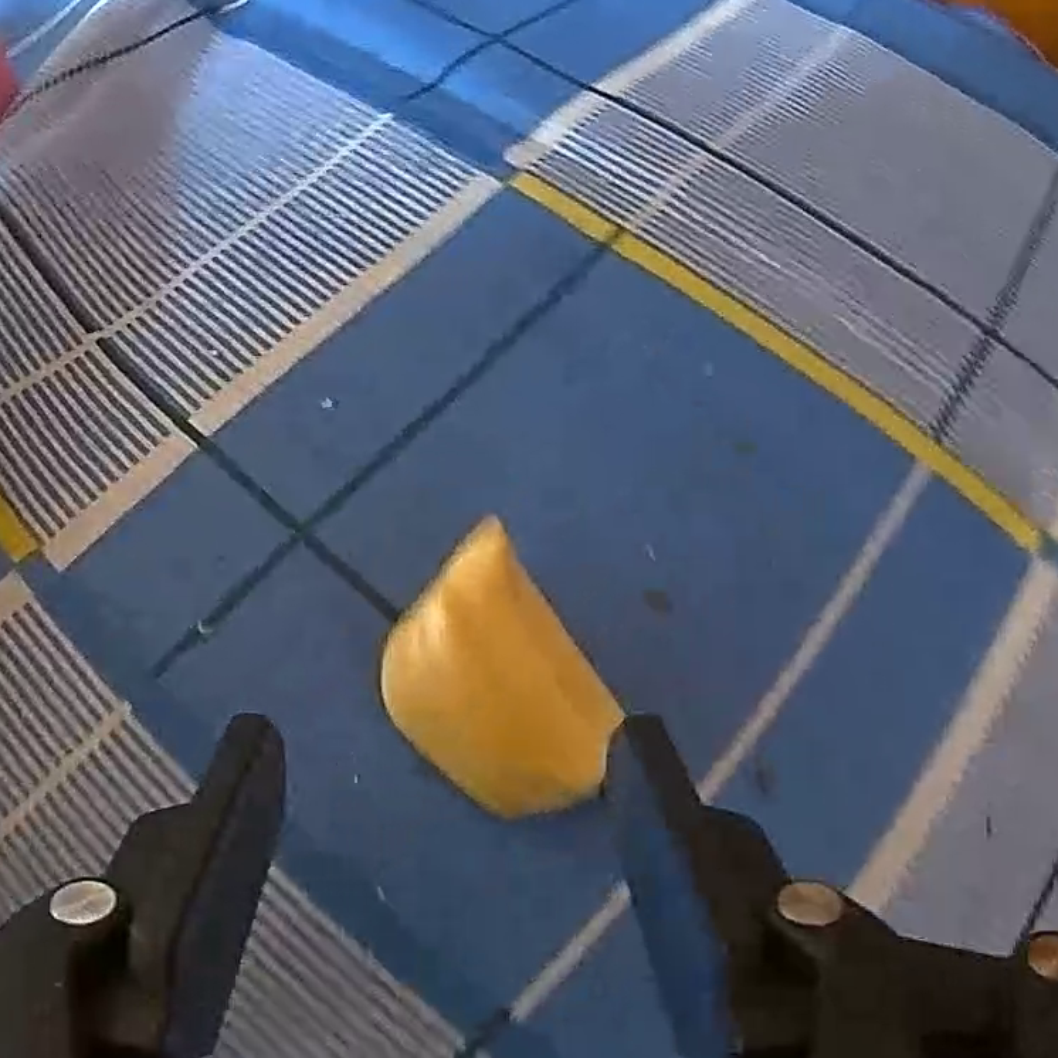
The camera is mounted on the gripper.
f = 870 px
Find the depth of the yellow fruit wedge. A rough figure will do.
6 inches.
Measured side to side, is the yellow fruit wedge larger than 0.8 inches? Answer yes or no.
Yes.
